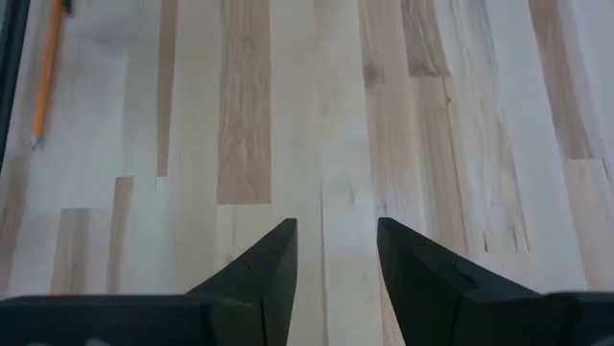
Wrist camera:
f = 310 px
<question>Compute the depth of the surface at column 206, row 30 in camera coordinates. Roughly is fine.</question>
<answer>approx. 0.30 metres</answer>
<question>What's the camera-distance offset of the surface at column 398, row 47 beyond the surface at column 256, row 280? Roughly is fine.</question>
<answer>approx. 0.24 metres</answer>
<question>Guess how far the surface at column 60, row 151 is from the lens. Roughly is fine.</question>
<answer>approx. 0.27 metres</answer>
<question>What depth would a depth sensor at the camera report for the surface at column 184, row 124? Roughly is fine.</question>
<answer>approx. 0.28 metres</answer>
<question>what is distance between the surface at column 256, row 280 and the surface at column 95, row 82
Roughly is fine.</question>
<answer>approx. 0.31 metres</answer>
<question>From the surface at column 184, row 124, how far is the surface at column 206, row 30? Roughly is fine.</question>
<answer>approx. 0.10 metres</answer>
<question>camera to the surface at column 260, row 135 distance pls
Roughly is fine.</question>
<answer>approx. 0.28 metres</answer>
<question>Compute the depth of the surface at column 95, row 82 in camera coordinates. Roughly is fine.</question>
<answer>approx. 0.28 metres</answer>
